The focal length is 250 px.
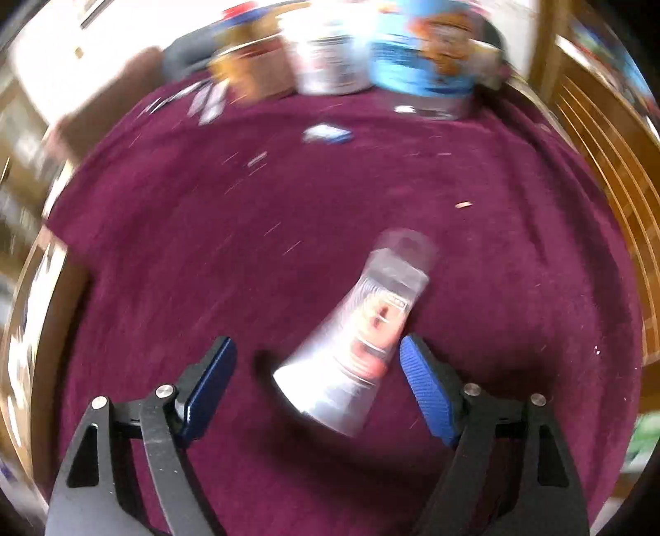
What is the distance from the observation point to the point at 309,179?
0.17m

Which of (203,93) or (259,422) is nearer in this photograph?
(259,422)

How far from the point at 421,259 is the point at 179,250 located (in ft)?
0.53

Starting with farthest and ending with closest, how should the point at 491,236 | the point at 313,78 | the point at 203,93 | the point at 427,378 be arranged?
the point at 203,93 → the point at 313,78 → the point at 491,236 → the point at 427,378

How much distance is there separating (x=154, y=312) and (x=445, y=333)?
17.9cm

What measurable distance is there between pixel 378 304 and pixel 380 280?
1.3cm

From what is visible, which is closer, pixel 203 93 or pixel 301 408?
pixel 301 408

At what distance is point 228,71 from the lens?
0.23 meters

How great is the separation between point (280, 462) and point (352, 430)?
1.56 inches

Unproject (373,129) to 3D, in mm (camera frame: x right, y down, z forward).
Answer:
(48, -119, 186)

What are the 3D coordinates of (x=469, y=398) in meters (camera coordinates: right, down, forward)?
(0.051, 0.042, 0.065)

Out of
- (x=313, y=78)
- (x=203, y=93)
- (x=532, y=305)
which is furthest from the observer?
(x=203, y=93)

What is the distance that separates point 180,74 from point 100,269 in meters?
1.52

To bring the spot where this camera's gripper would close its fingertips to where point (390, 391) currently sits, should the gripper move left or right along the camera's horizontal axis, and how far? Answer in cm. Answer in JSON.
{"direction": "right", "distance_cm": 3.3}

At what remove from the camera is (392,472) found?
8.6cm

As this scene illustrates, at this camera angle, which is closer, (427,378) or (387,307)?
(427,378)

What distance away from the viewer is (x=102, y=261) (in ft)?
0.61

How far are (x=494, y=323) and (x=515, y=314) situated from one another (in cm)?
1.6

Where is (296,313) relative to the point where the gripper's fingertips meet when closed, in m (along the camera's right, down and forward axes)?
(-0.012, -0.014, 0.001)

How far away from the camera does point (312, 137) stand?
0.636ft

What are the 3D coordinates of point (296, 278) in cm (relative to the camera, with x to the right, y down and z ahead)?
(-1.1, 0.4, 13.9)

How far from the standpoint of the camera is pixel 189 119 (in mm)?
274

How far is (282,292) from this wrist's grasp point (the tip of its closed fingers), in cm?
3.3

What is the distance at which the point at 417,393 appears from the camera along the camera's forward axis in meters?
0.09

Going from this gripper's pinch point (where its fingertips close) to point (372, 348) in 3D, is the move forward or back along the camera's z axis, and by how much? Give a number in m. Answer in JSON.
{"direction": "back", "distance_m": 0.024}

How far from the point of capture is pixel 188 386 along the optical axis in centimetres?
7.2

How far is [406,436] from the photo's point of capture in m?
0.09
